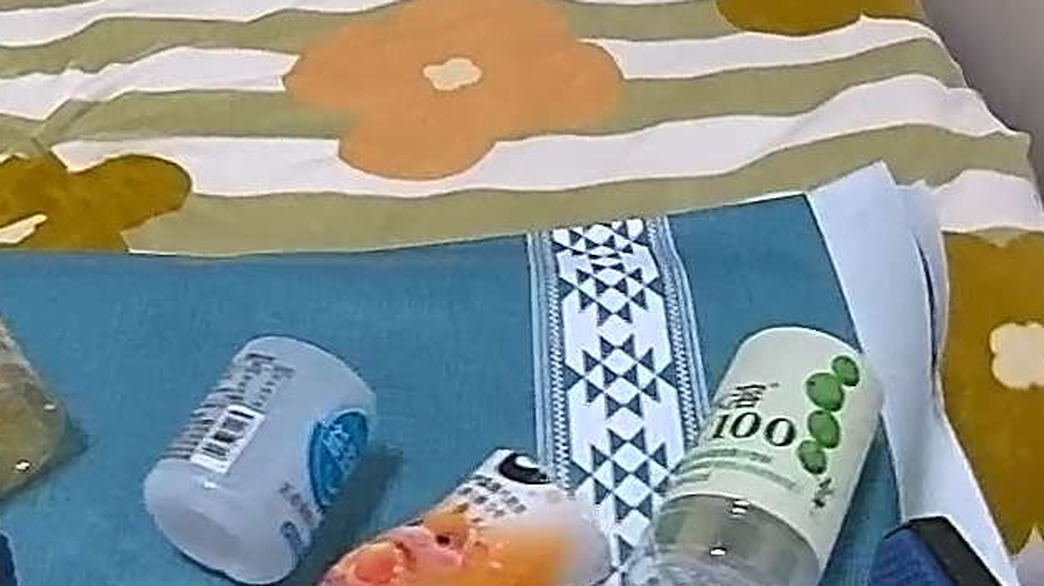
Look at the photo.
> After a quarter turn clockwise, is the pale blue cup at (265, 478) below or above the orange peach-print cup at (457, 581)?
Above
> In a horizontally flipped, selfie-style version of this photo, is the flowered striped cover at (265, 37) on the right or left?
Right
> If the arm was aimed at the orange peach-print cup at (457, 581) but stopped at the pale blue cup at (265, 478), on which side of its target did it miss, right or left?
Left
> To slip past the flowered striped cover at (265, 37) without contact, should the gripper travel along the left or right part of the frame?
Right
